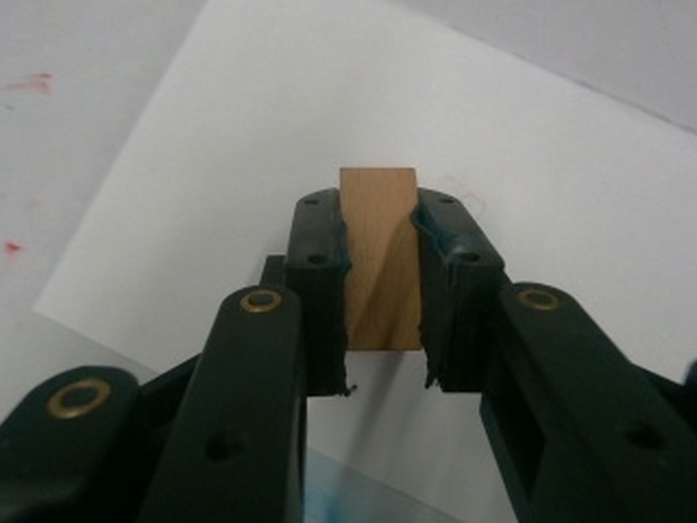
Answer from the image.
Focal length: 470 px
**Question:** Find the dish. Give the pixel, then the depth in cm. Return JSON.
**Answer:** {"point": null, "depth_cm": null}

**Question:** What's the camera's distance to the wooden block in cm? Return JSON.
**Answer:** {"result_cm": 10.1}

